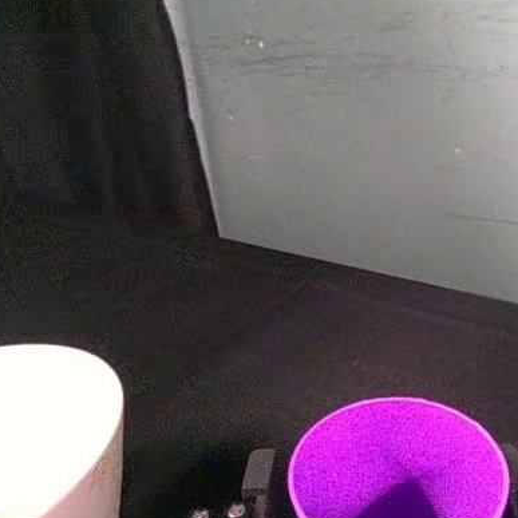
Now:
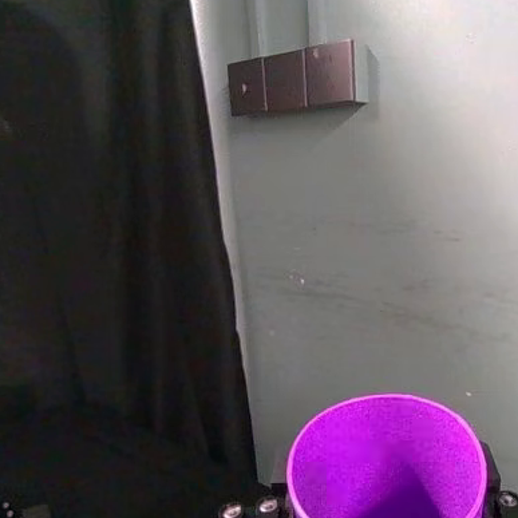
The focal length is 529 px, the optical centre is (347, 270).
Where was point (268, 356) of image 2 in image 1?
[230, 149]
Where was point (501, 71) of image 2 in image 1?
out of view
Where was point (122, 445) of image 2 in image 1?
[60, 217]
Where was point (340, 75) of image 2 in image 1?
out of view
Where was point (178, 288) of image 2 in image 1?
[114, 61]
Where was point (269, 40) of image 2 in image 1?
out of view
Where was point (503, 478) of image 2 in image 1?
[496, 245]
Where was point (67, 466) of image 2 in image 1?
out of view
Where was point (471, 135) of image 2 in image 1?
out of view
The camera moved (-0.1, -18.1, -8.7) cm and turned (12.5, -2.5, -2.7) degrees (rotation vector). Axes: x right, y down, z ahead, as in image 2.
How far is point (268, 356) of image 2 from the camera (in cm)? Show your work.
In image 1: (230, 149)
Lens distortion: small
With the camera's turn undone = (230, 149) rotated by (-12.5, 2.5, 2.7) degrees = (260, 262)
Parallax in y = 262 - 356 = -94 px
Pixels from centre = 262 - 270 = -8 px
Depth = (focal length * move down - pixels from centre * move ahead) / parallax = (529 * (-18.1) - (-8) * (-8.7)) / (-94) = (-9574.9 - 69.6) / (-94) = -9644.5 / (-94) = 102.6 cm
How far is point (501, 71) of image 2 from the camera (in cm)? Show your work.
In image 1: out of view, so can't triangulate
Estimated depth: about 64.8 cm
